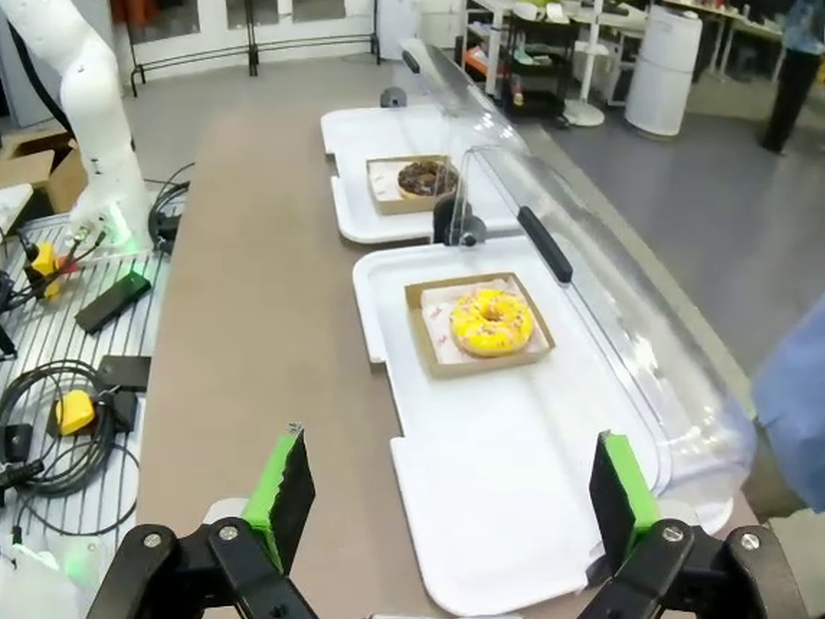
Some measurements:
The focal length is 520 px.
For the yellow donut, the width is 0.092 meters.
A straight line from the cardboard box at (x=477, y=366) to the yellow donut at (x=490, y=320) would be 0.072 meters long.
The width of the cardboard box at (x=477, y=366) is 0.145 meters.
